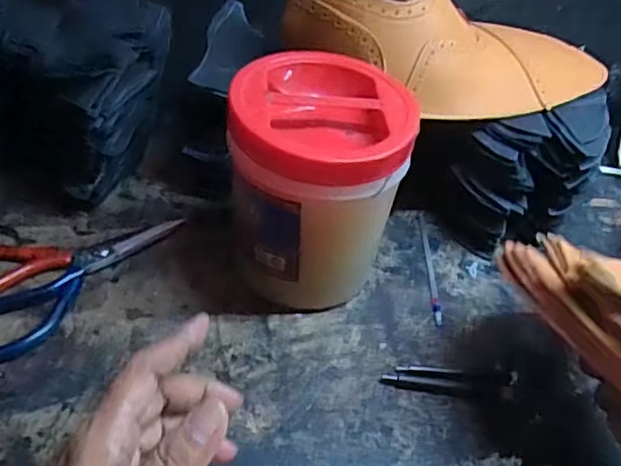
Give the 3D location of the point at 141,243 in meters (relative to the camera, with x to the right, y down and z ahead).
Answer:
(-0.130, 0.008, 0.475)

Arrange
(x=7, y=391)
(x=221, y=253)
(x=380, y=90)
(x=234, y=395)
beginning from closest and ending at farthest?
(x=234, y=395) < (x=7, y=391) < (x=380, y=90) < (x=221, y=253)

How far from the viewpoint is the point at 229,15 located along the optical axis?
553 mm

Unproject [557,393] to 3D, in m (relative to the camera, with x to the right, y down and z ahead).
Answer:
(0.165, 0.107, 0.412)

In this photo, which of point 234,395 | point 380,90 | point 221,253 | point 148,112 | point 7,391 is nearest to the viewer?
point 234,395

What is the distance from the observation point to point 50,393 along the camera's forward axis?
1.223 feet

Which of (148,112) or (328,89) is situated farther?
(148,112)

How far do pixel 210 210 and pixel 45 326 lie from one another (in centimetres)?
16.2

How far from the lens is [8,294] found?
1.384ft

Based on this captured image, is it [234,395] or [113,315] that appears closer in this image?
[234,395]

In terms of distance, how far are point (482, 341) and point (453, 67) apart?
8.17 inches

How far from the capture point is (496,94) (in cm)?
49.2

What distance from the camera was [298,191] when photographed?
1.228ft

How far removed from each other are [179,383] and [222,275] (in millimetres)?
151

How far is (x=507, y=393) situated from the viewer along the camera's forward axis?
411 millimetres

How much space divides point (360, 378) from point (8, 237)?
286 millimetres

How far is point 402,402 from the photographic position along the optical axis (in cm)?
39.9

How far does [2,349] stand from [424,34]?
1.198 feet

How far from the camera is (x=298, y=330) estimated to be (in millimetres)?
434

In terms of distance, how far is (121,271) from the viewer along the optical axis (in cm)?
45.6

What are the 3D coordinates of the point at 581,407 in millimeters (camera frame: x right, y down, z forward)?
(177, 114, 402)

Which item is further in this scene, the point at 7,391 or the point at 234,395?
the point at 7,391

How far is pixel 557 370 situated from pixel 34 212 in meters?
0.413
